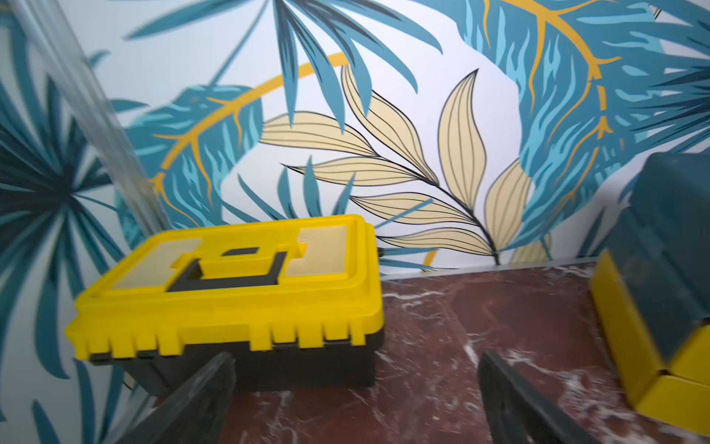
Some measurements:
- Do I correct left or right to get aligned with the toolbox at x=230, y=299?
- left
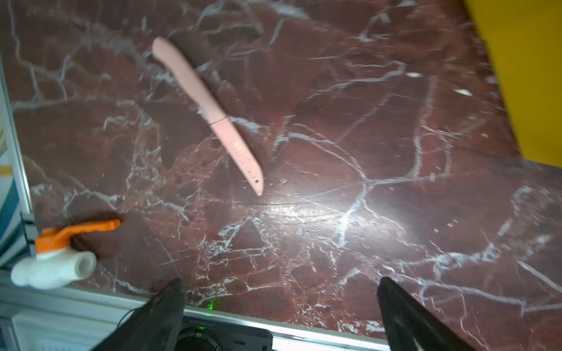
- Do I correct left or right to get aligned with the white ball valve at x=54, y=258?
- left
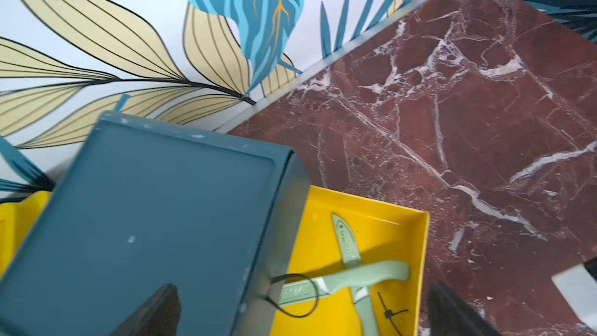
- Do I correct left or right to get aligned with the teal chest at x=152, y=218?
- left
